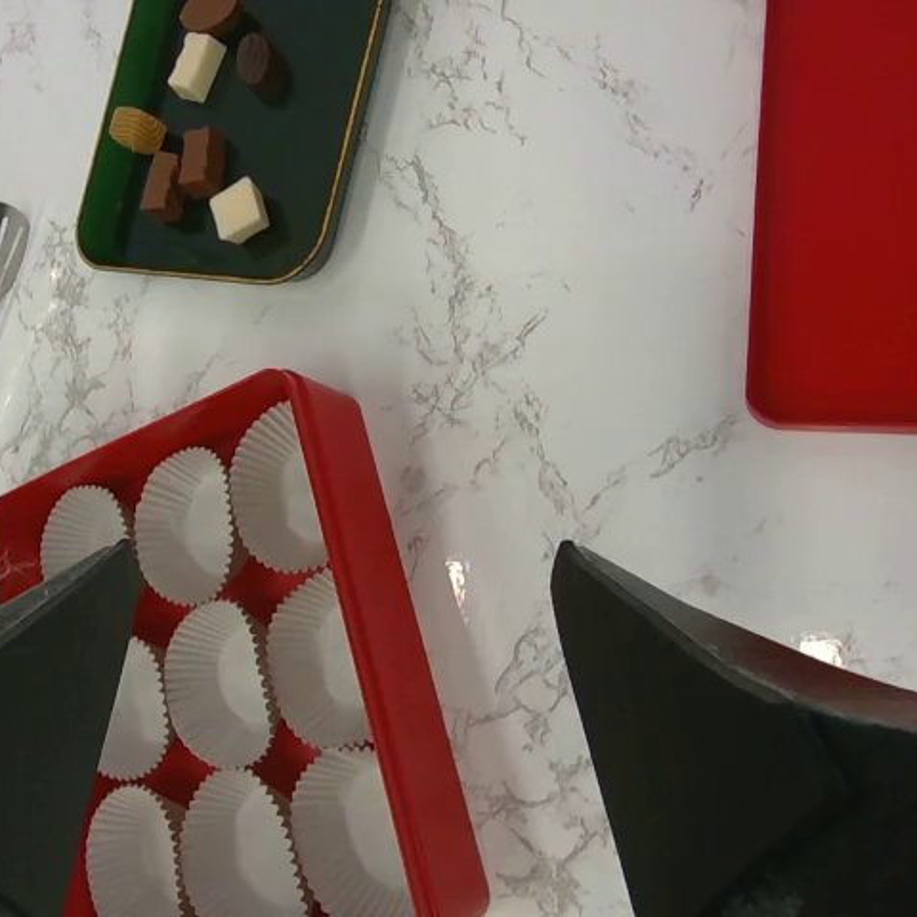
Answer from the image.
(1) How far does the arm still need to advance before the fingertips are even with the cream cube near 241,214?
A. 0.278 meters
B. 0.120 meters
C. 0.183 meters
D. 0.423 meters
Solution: A
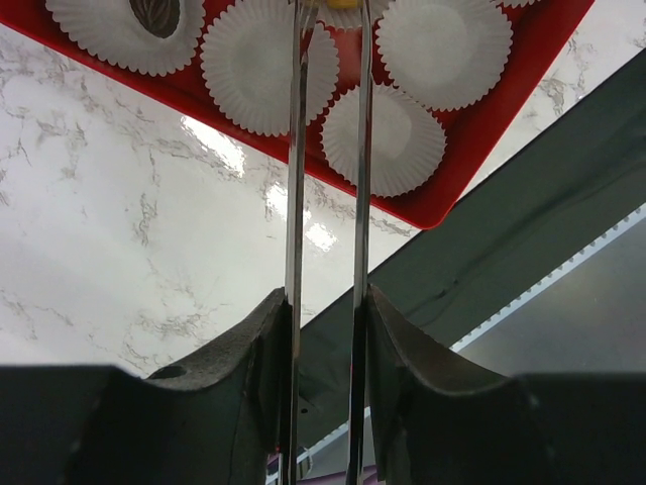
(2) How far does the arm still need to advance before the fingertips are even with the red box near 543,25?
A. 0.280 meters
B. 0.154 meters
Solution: B
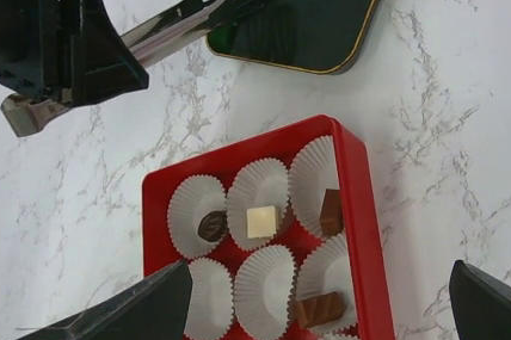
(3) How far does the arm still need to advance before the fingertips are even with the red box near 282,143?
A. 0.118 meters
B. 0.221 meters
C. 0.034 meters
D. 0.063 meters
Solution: B
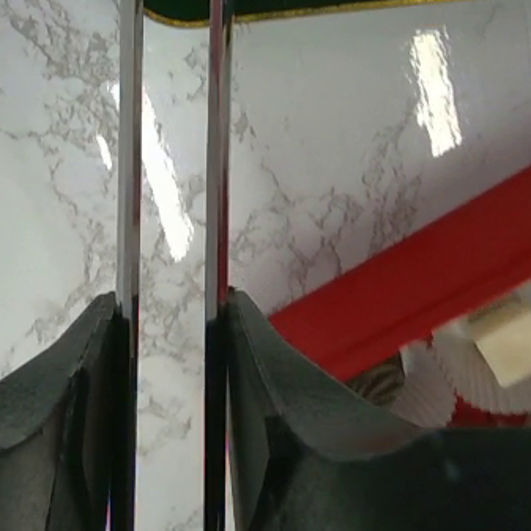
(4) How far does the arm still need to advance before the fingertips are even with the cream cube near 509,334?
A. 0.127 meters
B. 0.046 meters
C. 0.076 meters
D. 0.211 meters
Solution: B
